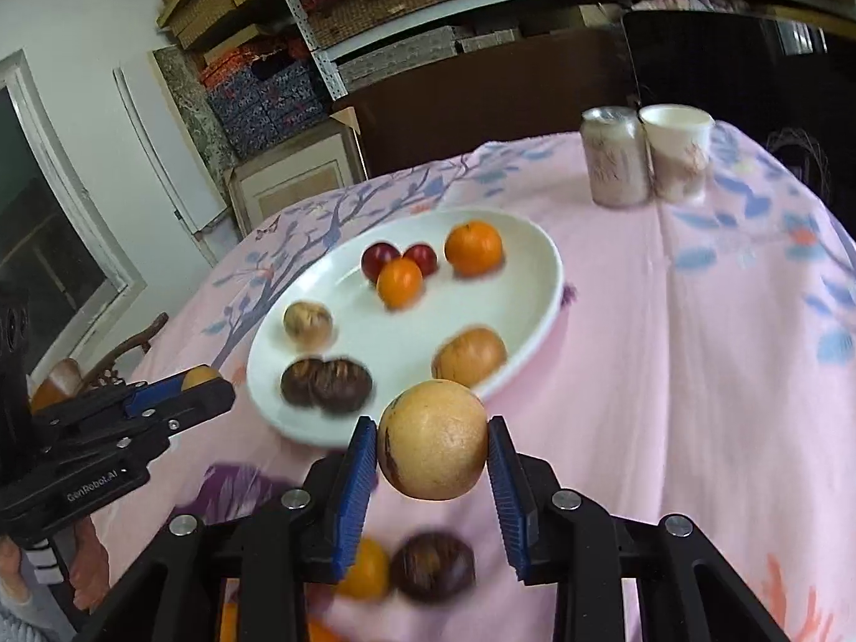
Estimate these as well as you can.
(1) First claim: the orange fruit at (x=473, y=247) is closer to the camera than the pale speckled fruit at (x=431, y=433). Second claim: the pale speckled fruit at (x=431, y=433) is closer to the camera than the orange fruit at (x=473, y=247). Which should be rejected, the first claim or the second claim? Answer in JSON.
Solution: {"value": "the first claim"}
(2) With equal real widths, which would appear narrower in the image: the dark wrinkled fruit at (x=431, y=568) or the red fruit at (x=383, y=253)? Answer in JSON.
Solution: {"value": "the red fruit"}
